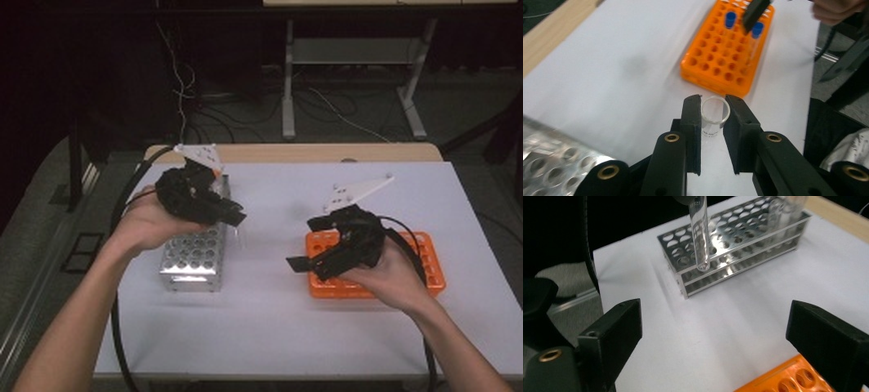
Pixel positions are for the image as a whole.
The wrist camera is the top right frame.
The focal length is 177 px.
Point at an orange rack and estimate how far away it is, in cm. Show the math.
Pixel: (715, 57)
Edges: (696, 34), (761, 54)
Size in pixels = √((761 − 696)² + (54 − 34)²) = 68 px
Real size ≈ 12.5 cm
Distance = focal length × real size ÷ size in pixels = 177 × 12.5 ÷ 68 = 32.5 cm
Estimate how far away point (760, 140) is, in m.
0.07
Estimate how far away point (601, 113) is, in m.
0.30
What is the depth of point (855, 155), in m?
0.36
